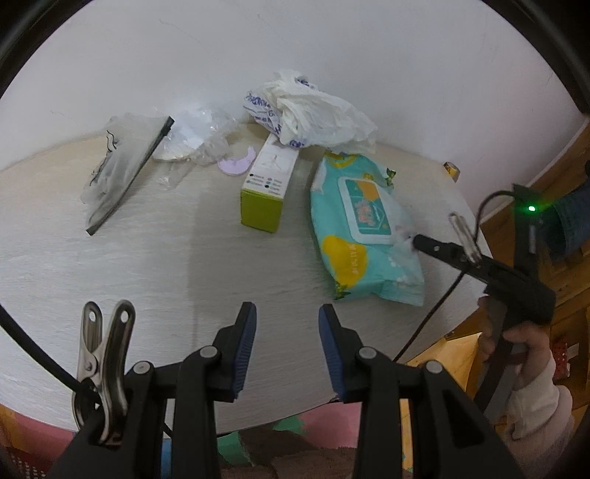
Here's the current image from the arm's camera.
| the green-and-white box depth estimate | 19.3 cm |
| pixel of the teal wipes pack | (361, 228) |
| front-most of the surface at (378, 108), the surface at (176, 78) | the surface at (176, 78) |
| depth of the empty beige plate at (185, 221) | empty beige plate not visible |
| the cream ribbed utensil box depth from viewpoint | not visible |
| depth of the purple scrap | 24.8 cm |
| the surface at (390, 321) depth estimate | 22.1 cm |
